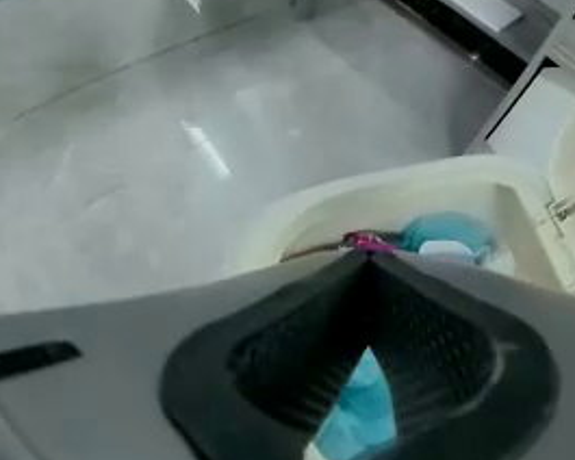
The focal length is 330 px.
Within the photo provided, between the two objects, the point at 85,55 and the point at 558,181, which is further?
the point at 85,55

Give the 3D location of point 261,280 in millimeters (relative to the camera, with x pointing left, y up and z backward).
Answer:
(7, -14, -99)

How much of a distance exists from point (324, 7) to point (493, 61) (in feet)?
1.903

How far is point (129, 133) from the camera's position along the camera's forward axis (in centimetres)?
73.0

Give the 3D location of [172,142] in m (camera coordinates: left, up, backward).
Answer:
(0.261, 0.179, -0.724)

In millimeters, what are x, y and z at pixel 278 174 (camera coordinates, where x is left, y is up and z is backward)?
(20, 113, -695)

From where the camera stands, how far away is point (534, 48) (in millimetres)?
449

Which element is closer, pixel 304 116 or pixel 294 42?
pixel 304 116

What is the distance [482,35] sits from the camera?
741 millimetres

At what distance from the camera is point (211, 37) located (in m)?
0.829

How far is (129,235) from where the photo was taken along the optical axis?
0.660 m

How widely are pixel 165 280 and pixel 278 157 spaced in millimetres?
327

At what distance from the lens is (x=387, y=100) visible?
0.751 metres

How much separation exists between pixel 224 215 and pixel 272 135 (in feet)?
0.676

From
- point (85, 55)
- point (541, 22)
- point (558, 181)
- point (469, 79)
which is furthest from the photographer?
point (469, 79)

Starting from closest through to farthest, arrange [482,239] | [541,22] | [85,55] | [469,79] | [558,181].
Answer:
1. [558,181]
2. [482,239]
3. [541,22]
4. [85,55]
5. [469,79]

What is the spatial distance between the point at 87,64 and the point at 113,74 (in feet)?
0.250

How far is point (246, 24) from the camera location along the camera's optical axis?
848 millimetres

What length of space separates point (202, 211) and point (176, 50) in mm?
477

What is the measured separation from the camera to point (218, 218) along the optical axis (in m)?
0.670

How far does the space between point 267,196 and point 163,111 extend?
0.332 meters

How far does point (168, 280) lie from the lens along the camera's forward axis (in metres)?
0.635

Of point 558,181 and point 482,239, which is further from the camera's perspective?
point 482,239
